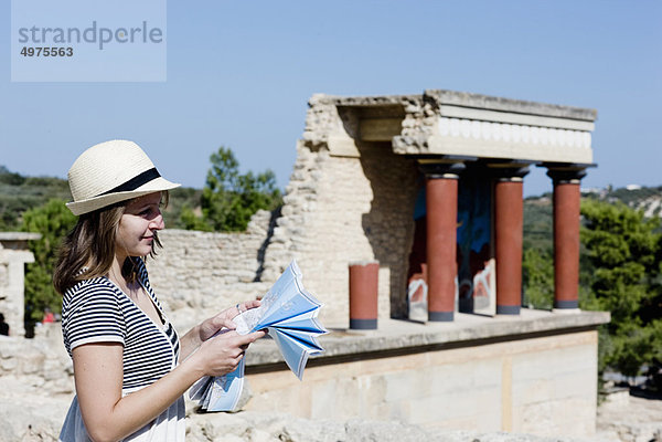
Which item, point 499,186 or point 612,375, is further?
point 612,375

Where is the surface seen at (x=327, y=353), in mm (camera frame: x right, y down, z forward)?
(-44, 1509, 10289)

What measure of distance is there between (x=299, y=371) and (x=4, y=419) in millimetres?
2462

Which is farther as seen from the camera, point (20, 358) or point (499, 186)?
point (499, 186)

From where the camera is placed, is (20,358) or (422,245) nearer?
(20,358)

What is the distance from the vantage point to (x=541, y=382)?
1394cm

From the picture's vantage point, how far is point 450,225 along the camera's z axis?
43.8 ft

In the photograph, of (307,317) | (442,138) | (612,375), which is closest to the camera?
(307,317)

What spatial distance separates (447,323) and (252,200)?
2010 centimetres

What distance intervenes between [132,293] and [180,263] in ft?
43.5

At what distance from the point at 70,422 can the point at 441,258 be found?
11016 mm

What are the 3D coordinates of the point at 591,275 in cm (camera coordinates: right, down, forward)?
(960, 201, 3306)

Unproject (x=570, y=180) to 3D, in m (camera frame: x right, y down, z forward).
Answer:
(4.23, -0.71, 15.85)

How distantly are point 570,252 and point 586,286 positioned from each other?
17.7 metres

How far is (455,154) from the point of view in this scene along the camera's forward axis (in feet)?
43.8

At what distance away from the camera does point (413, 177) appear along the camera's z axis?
15.1 metres

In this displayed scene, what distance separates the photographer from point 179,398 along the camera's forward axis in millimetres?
2533

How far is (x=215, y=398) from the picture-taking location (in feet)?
9.14

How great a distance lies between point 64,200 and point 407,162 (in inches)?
1065

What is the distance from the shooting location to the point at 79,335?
7.48ft

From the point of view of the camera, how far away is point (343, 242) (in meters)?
14.0

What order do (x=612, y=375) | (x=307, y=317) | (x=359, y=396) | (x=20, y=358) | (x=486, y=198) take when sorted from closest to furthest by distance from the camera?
1. (x=307, y=317)
2. (x=20, y=358)
3. (x=359, y=396)
4. (x=486, y=198)
5. (x=612, y=375)

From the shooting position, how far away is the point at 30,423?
4.42 meters
